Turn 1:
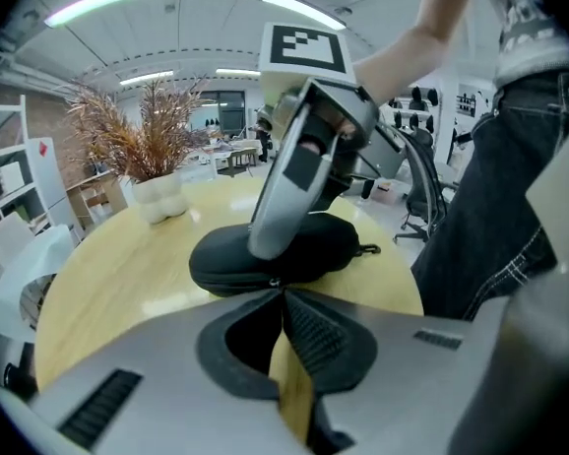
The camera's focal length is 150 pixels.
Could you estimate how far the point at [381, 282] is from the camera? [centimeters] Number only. 14.2
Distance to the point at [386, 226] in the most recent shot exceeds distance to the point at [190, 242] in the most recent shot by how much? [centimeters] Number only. 129.1
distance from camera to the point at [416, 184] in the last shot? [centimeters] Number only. 101.2
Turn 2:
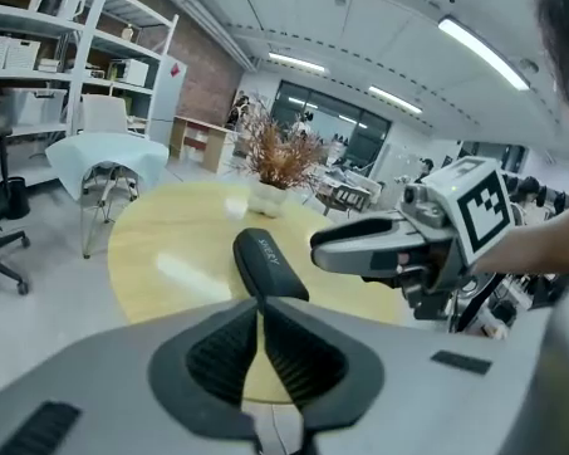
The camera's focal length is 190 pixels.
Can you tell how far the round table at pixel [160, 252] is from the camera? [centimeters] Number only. 24.7
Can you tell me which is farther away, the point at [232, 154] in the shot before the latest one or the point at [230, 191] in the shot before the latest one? point at [232, 154] in the shot before the latest one
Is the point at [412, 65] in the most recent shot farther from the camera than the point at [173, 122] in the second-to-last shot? Yes
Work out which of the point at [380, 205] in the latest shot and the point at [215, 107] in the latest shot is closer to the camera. point at [215, 107] in the latest shot
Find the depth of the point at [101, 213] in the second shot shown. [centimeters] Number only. 111.7
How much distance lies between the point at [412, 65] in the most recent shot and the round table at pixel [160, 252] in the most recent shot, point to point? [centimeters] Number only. 401.3
